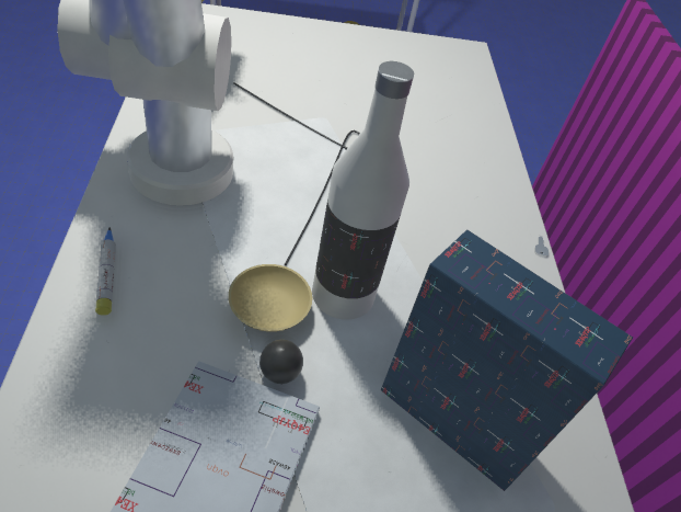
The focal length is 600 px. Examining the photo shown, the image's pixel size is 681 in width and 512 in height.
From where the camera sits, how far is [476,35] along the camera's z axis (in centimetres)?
257.4

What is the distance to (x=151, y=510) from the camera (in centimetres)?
51.2

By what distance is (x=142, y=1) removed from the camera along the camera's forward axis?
1.815ft

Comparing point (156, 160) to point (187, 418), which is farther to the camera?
point (156, 160)

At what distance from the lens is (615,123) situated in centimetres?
113.8

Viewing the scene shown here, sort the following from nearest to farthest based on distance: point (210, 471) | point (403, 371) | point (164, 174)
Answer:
point (210, 471), point (403, 371), point (164, 174)

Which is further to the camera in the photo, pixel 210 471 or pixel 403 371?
pixel 403 371

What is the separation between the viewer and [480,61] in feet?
3.736

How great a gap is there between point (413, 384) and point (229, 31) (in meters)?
0.453

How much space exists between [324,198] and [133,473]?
1.410 feet

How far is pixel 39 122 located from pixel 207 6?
0.938m

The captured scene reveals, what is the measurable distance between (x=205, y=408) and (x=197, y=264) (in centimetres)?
19.7

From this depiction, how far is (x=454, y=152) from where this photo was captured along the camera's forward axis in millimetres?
936

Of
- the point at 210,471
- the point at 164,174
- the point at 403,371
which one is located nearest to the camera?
the point at 210,471

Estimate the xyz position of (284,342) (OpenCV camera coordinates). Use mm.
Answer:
(-57, 88, 607)

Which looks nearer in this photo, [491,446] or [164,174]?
[491,446]

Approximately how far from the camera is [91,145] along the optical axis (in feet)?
5.785

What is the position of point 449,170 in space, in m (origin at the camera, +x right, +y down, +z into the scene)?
(0.166, -0.130, 0.905)

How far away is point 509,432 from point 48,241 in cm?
133.4

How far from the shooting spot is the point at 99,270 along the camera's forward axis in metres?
0.674

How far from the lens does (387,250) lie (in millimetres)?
623

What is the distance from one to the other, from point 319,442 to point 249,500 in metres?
0.090

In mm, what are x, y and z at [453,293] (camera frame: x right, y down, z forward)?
(91, 30, 481)
